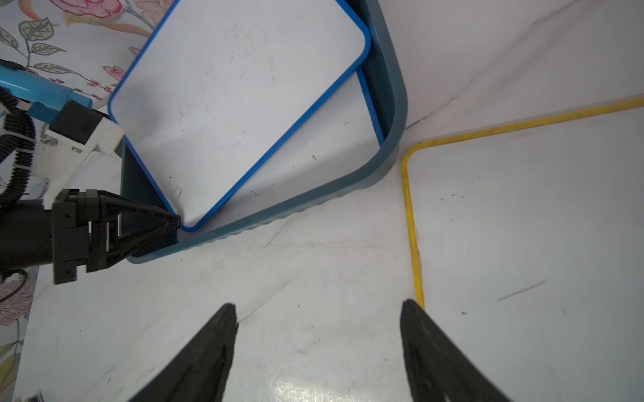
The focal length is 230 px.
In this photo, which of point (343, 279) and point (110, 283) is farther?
point (110, 283)

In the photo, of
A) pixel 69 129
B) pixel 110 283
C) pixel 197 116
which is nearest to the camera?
pixel 69 129

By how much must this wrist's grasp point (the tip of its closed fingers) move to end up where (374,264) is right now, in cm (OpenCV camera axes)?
(5.7, 1.2, 12.2)

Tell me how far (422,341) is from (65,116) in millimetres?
300

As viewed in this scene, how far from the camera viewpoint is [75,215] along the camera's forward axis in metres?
0.195

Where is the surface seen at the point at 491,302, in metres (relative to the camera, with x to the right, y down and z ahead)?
(0.138, 0.079, 0.175)

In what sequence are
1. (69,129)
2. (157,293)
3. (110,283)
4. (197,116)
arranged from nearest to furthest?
(69,129) < (197,116) < (157,293) < (110,283)

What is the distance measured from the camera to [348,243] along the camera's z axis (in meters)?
0.231

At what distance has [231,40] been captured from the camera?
0.243 meters

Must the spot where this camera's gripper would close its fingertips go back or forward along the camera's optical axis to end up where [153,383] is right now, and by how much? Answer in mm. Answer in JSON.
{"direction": "back", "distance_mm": 35}

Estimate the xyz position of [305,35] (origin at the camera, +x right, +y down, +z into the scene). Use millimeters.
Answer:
(-9, -139, 212)

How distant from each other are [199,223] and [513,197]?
0.323m

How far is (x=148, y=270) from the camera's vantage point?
355 millimetres

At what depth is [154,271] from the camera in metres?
0.350

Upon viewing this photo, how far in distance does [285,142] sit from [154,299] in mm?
306

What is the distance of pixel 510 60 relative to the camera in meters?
0.199

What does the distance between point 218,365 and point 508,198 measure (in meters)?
0.225

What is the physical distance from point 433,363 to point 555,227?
0.176m

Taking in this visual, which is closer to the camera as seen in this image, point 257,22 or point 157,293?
point 257,22

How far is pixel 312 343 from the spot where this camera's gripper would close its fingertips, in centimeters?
16.1

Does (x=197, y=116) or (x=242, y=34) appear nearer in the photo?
(x=242, y=34)

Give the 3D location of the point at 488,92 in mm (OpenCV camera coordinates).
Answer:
(157, -85, 203)

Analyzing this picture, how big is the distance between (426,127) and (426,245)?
10.6 cm

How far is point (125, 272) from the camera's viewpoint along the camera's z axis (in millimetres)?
383

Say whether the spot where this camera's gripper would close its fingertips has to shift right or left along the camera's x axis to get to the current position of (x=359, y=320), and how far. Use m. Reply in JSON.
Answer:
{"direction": "right", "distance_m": 0.042}

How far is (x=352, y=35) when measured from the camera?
0.644 ft

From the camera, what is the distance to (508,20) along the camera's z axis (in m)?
0.204
